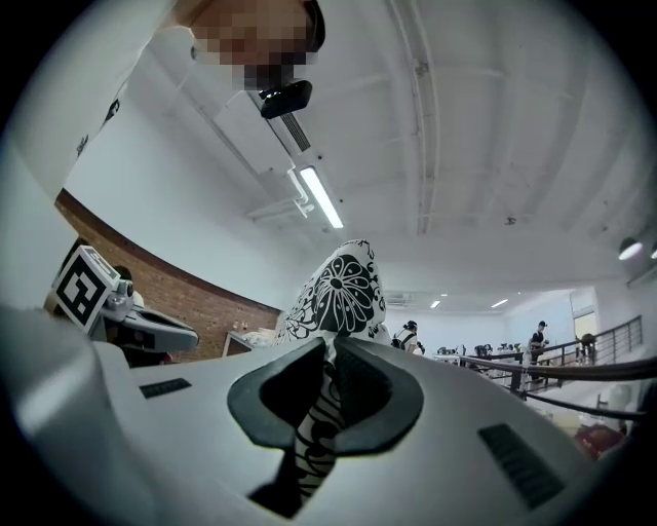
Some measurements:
Q: Depth of the surface at [217, 315] from the viewer?
A: 7 feet.
Q: Need depth of the surface at [206, 286] from the camera.
A: 7 feet.
Q: What's the range from the camera to the surface at [303, 266]?
A: 14 feet.
Q: distance from camera to the surface at [392, 309]?
A: 10 feet.
Q: The surface at [433, 301]: less than 20 feet from camera?
A: Yep.
Q: Tell me the distance between the camera and the surface at [255, 346].
A: 7 feet.
